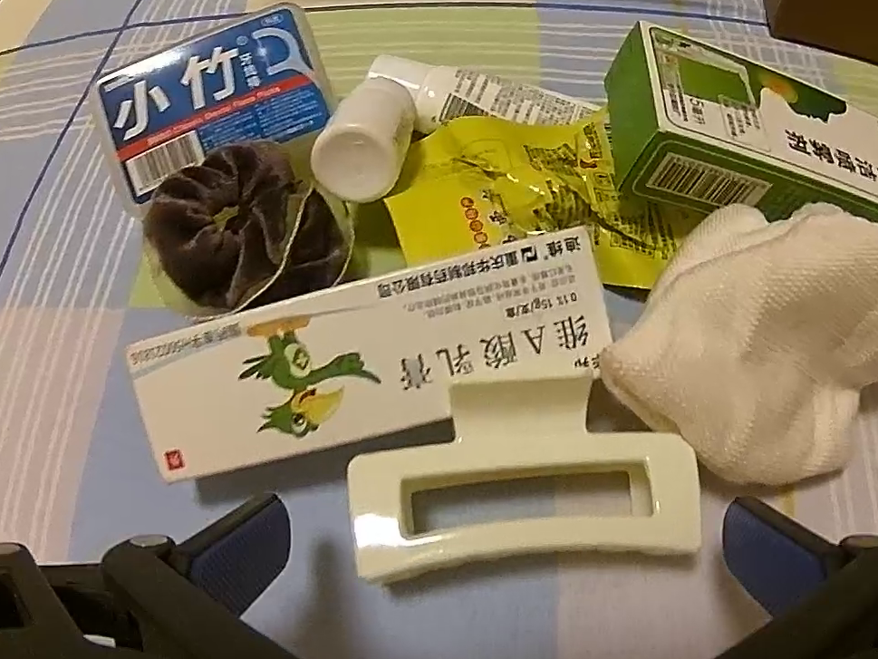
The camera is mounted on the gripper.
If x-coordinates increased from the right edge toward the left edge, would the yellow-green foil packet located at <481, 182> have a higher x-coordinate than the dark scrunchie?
no

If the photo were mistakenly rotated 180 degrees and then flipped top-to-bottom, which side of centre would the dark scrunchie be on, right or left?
right

